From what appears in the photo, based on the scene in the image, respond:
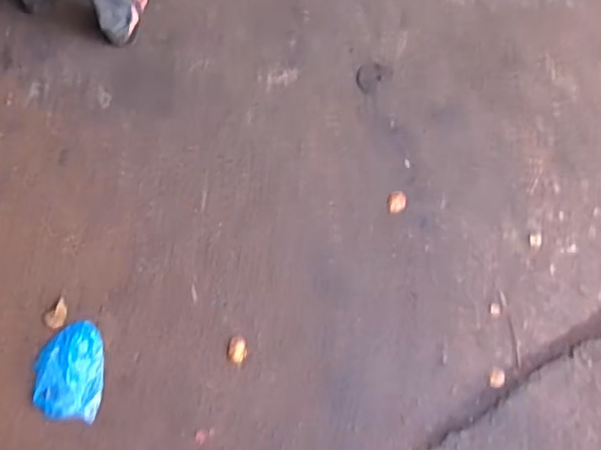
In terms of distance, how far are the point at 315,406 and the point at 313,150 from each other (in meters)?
0.702

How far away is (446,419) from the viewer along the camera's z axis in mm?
1438

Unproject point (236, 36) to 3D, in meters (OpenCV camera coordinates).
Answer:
(-0.202, -0.596, 1.838)

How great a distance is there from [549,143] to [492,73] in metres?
0.282

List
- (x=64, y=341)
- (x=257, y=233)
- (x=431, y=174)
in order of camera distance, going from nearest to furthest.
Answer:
(x=64, y=341) < (x=257, y=233) < (x=431, y=174)

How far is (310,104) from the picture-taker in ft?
5.749

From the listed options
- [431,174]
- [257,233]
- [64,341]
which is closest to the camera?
[64,341]

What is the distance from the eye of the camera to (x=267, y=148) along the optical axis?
5.486 ft

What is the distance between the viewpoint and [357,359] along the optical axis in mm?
1467

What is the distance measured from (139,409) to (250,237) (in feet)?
1.674

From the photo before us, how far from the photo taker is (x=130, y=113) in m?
1.658

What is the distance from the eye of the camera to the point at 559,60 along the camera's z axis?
6.442ft

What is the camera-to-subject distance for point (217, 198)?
158.9 centimetres

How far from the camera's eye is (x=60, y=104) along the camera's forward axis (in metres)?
1.618

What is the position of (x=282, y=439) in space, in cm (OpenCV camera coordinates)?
(-4.4, 50.0, 137.4)

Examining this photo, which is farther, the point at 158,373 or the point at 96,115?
the point at 96,115

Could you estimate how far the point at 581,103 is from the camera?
1.919 meters

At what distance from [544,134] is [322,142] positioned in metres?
0.688

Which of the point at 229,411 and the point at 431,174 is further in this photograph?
the point at 431,174

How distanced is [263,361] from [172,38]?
3.380 ft

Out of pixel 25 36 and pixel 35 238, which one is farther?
pixel 25 36

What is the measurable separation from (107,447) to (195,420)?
20.5cm

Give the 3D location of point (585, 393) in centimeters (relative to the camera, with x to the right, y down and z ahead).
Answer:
(70.5, 41.9, 153.5)
